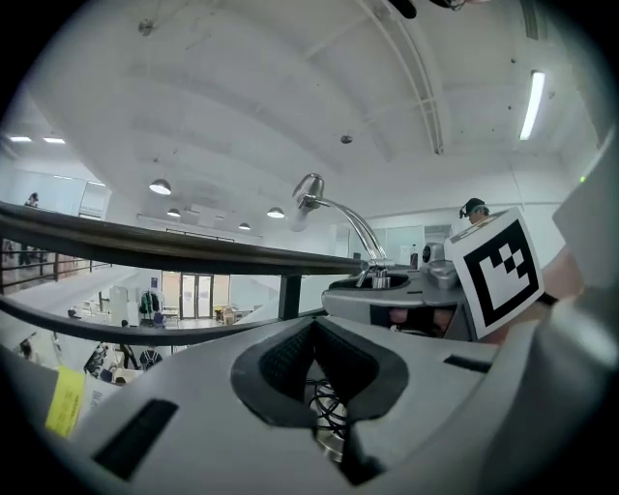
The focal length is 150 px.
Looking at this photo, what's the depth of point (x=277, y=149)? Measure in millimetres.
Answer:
3354
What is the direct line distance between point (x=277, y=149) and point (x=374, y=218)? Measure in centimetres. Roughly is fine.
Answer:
312
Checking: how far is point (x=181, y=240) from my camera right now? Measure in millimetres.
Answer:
259
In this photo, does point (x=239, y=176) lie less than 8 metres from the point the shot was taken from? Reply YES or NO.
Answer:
YES
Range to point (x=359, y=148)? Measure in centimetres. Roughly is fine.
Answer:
310
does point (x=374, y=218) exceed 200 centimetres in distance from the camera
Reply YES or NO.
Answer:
YES
